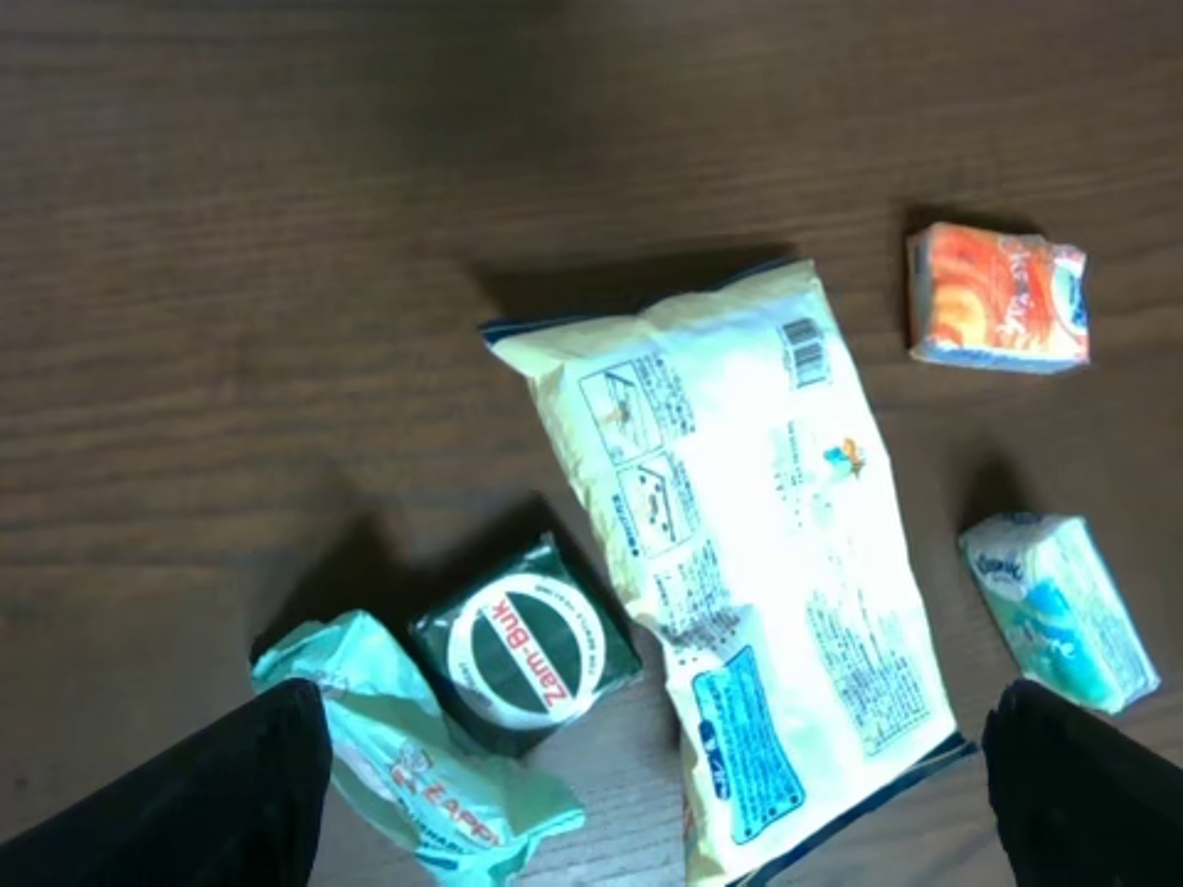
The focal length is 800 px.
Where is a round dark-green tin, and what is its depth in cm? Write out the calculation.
Location: (513, 654)
Edge pixels: (476, 579), (571, 720)
Span in pixels = sqrt((571 - 476)^2 + (720 - 579)^2) = 170 px
Real span ≈ 6.2 cm
Depth = focal length * real span / span in pixels = 800 * 6.2 / 170 = 29.2 cm
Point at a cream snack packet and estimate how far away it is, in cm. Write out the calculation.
Location: (748, 580)
Edge pixels: (653, 305), (843, 816)
Span in pixels = sqrt((843 - 653)^2 + (816 - 305)^2) = 545 px
Real span ≈ 19.4 cm
Depth = focal length * real span / span in pixels = 800 * 19.4 / 545 = 28.5 cm
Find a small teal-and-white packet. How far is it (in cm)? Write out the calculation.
Location: (1061, 607)
Edge pixels: (1011, 514), (1110, 713)
Span in pixels = sqrt((1110 - 1011)^2 + (713 - 514)^2) = 222 px
Real span ≈ 8.1 cm
Depth = focal length * real span / span in pixels = 800 * 8.1 / 222 = 29.2 cm
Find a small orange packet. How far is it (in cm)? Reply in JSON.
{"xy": [996, 294], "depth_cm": 31.5}
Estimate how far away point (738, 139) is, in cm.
33.3
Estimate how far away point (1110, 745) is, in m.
0.074
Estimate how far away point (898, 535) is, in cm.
30.4
